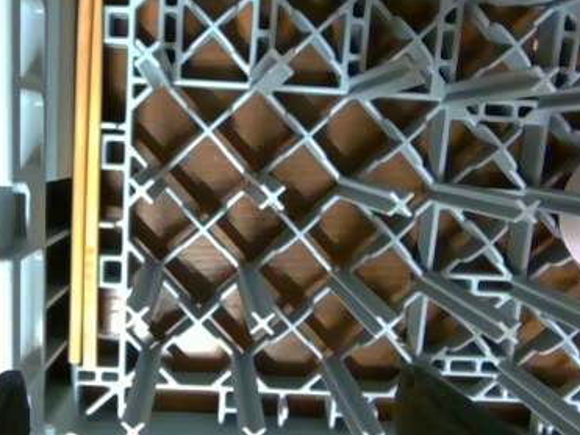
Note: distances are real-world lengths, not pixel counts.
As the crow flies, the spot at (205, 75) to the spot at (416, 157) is 0.12m.
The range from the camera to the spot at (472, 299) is 0.27m.
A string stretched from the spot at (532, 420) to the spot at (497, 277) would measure 0.10m.
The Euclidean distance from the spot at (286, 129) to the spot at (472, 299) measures 0.13m.
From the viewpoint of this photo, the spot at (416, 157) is 0.29m away.
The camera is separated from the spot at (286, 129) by 0.29m.
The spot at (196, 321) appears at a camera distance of 0.28m.
